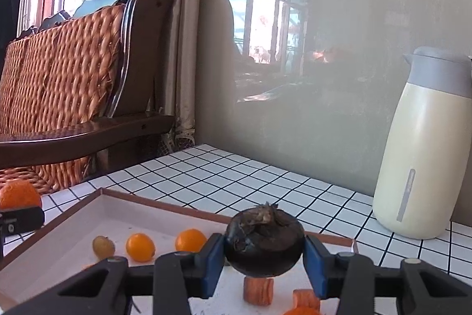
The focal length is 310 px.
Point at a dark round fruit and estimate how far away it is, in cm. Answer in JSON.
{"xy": [263, 244], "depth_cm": 13.2}
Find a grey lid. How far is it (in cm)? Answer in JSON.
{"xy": [425, 50], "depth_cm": 35.9}
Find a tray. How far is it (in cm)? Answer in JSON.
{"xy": [57, 252], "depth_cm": 29.0}
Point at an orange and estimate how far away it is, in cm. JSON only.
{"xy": [18, 193], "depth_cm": 17.3}
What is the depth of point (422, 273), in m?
0.080
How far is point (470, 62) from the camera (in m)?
0.333
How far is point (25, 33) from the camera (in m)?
1.241
